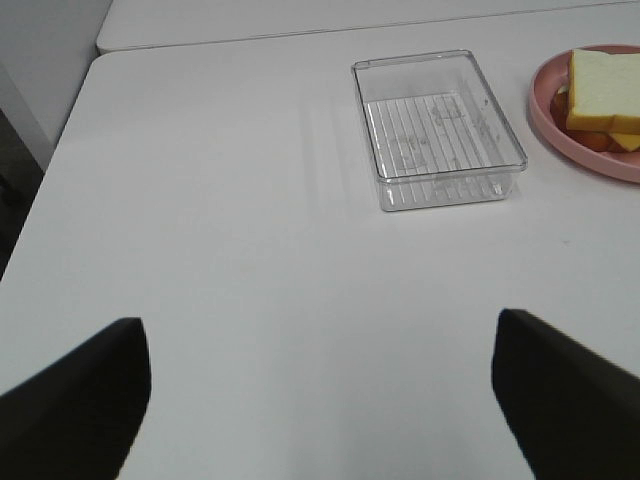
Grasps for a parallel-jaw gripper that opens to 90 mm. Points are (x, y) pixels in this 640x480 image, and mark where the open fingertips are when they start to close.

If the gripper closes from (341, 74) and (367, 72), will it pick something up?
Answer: No

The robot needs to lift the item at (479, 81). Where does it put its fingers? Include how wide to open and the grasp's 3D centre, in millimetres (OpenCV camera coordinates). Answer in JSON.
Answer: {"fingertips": [[461, 122], [513, 122]], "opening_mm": 53, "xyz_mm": [175, -99, 515]}

